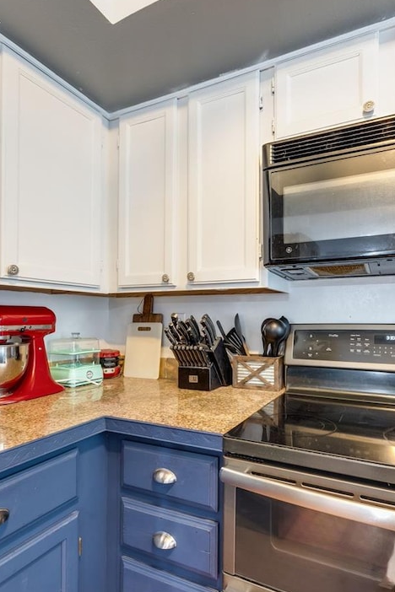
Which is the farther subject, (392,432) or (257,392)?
(257,392)

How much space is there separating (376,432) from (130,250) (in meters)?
1.24

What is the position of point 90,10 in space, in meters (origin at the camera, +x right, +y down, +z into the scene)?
(-0.34, -0.94, 1.20)

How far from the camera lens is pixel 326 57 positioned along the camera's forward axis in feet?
4.08

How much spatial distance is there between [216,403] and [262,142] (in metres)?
1.00

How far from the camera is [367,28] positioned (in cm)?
118

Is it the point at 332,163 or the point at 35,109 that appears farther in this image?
the point at 35,109

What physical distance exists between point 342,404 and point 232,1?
1401 mm

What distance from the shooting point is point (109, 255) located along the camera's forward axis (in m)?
1.75

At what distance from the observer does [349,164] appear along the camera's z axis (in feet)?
3.67

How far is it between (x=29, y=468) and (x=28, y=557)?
0.22 meters

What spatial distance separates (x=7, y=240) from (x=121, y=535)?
1.05 metres

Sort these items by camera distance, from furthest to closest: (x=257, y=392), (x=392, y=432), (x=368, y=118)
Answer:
(x=257, y=392) → (x=368, y=118) → (x=392, y=432)

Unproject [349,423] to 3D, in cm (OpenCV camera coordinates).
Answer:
(46, 38, 102)

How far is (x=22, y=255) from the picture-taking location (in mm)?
1362

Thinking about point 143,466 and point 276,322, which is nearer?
point 143,466

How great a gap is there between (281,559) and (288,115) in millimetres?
1399

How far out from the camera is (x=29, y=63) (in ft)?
4.60

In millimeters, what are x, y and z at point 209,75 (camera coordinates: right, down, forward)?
(57, -918, 1478)

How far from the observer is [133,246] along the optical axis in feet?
5.47

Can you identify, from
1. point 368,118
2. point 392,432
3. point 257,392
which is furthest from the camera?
point 257,392

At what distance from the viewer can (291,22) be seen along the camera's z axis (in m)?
1.19

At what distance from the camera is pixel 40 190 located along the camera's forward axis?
143 cm
